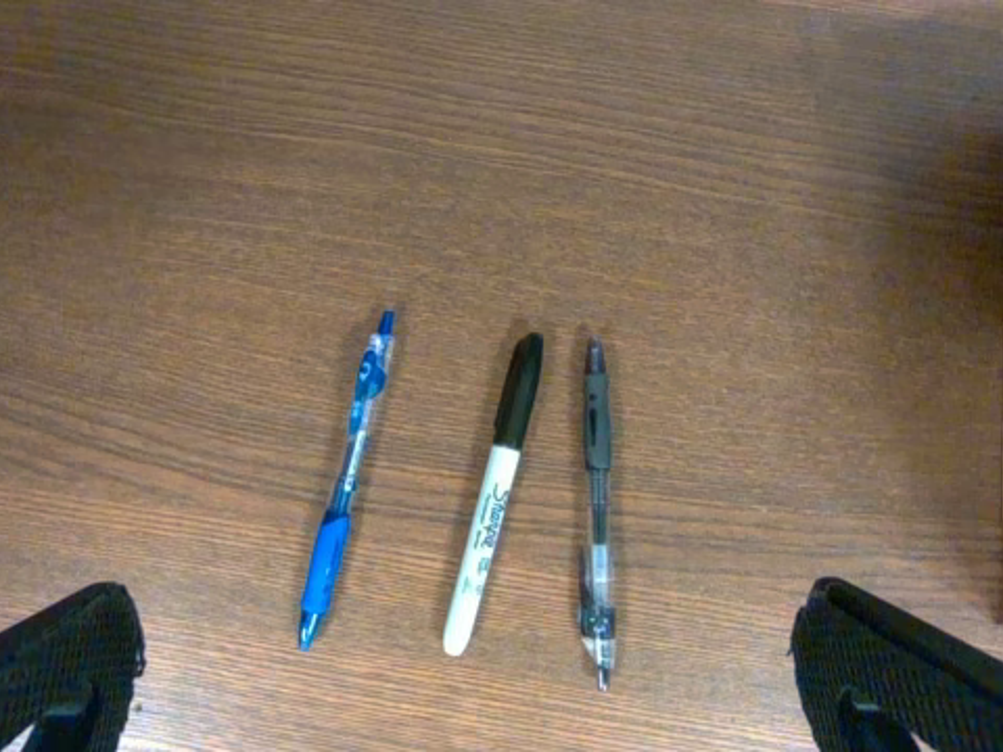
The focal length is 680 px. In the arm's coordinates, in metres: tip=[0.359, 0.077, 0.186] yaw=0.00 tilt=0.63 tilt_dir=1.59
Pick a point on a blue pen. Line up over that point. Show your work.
Blue pen: at (331, 546)
Going straight down, the gripper lands at: (481, 536)
Offset right in the picture: about -0.061 m
Offset up in the picture: about -0.004 m
Picture right, in the arm's axes = (cos(yaw), sin(yaw)) = (cos(0.00), sin(0.00)) = (1.000, 0.000)
Picture up, in the arm's axes = (-sin(yaw), cos(yaw)) = (0.000, 1.000)
Move = offset right * picture right + offset up * picture up = -0.061 * (1.000, 0.000) + (-0.004) * (0.000, 1.000) = (-0.061, -0.004) m
New position = tip + move = (0.359, 0.077) + (-0.061, -0.004) = (0.298, 0.073) m
Length of the move = sqrt((-0.061)^2 + (-0.004)^2) = 0.061 m
Lined up before the move (within 0.02 m)? 0.061 >= 0.02, so no
